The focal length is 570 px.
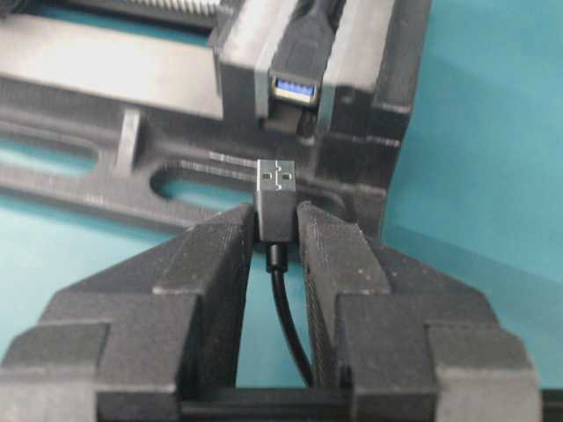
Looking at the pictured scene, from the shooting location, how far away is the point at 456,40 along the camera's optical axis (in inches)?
11.40

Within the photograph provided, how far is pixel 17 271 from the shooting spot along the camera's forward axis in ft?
0.603

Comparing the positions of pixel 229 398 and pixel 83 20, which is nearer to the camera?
pixel 229 398

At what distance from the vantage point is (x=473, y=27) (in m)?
0.298

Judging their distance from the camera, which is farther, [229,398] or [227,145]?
[227,145]

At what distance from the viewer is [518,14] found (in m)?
0.309

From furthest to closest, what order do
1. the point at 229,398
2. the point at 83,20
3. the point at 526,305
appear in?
1. the point at 83,20
2. the point at 526,305
3. the point at 229,398

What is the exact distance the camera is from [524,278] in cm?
19.3

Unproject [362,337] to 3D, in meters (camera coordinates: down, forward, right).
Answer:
(0.016, 0.078, 0.012)

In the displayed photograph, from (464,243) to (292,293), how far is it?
0.065m

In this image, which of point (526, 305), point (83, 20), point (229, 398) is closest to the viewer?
point (229, 398)

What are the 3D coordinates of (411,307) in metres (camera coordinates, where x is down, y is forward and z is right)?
(0.013, 0.085, 0.020)

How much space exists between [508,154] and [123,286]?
0.627 feet

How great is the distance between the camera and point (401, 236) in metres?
0.202

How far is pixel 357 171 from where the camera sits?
0.209m

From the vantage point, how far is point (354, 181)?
21.2 cm

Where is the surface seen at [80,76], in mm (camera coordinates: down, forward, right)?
(-54, 216, -75)

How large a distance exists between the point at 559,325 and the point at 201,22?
0.616ft

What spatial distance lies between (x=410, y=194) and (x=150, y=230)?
0.097 metres

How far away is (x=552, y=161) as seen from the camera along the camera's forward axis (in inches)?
9.18

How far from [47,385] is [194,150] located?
0.529 ft

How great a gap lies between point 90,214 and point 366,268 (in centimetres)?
13.2

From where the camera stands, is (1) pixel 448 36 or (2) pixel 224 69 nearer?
(2) pixel 224 69
